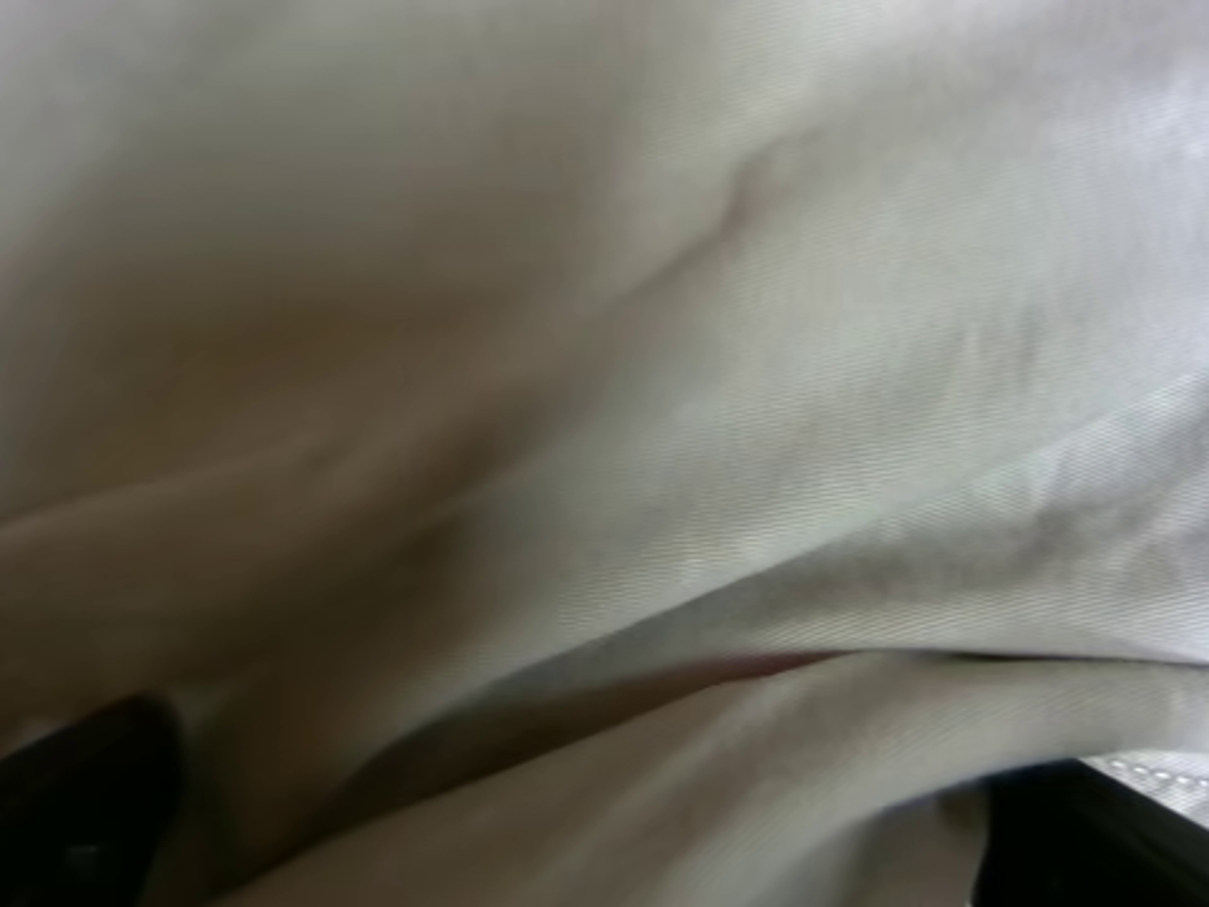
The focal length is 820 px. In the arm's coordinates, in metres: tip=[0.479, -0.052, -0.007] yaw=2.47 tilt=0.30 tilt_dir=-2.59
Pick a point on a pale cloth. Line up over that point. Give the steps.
Pale cloth: at (494, 386)
Spot straight below the gripper: (554, 746)
Offset right in the image ≈ -0.007 m
Offset up in the image ≈ 0.042 m
Image right, in the arm's axes = (cos(yaw), sin(yaw)) = (cos(2.47), sin(2.47)) = (-0.783, 0.622)
Image up, in the arm's axes = (-sin(yaw), cos(yaw)) = (-0.622, -0.783)
Move = offset right · image right + offset up · image up = -0.007 · (-0.783, 0.622) + 0.042 · (-0.622, -0.783) = (-0.021, -0.037) m
New position = tip + move = (0.479, -0.052) + (-0.021, -0.037) = (0.458, -0.089) m
Length of the move = √((-0.021)² + (-0.037)²) = 0.043 m
Lined up already (within 0.02 m)? 0.043 ≥ 0.02, so no
